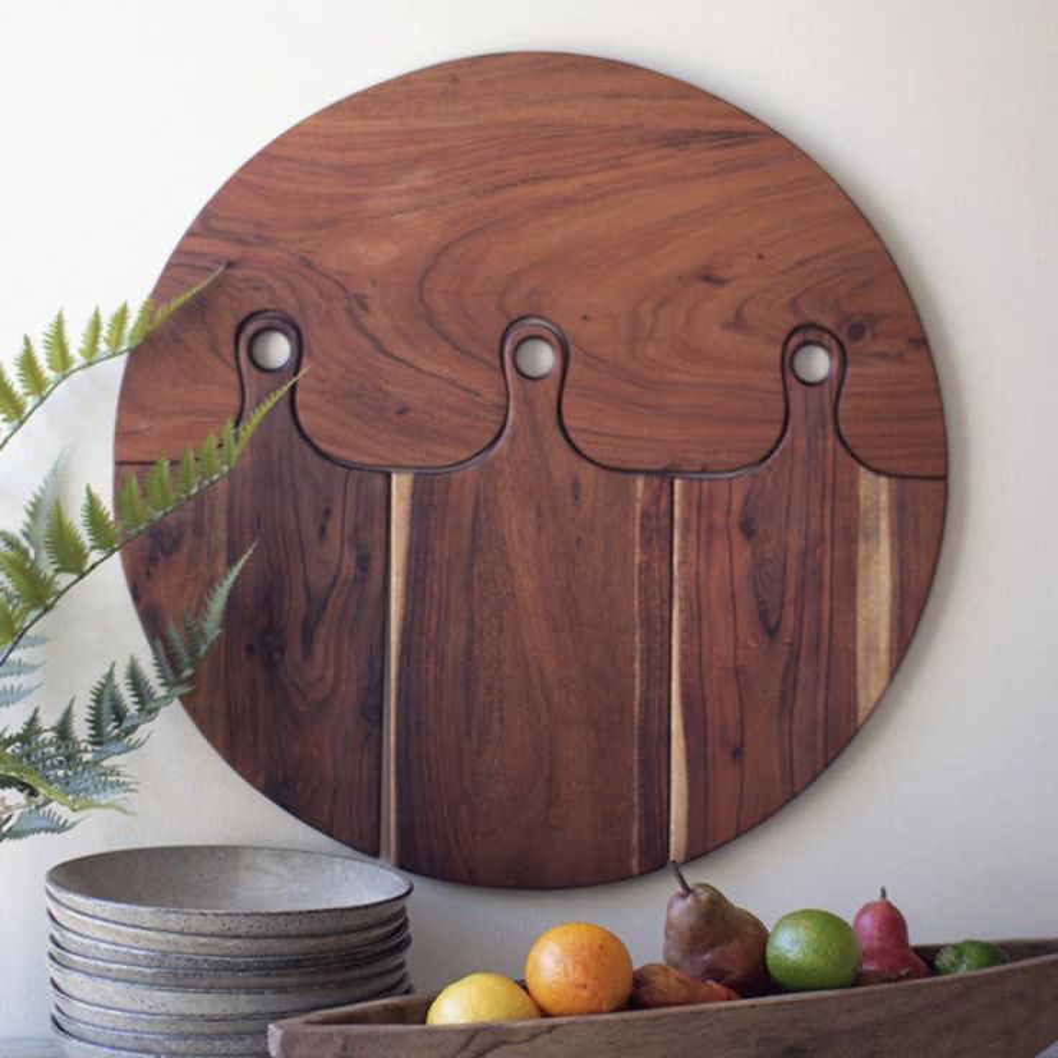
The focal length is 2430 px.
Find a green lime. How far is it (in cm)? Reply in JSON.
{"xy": [812, 952], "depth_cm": 169.4}
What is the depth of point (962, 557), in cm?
200.8
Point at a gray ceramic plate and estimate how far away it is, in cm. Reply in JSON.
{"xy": [230, 889], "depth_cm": 188.6}
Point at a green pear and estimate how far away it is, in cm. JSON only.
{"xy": [715, 937], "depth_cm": 173.6}
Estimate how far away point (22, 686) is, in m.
1.916
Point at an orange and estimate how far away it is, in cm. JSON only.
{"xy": [578, 969], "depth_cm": 166.5}
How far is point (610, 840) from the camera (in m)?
1.939
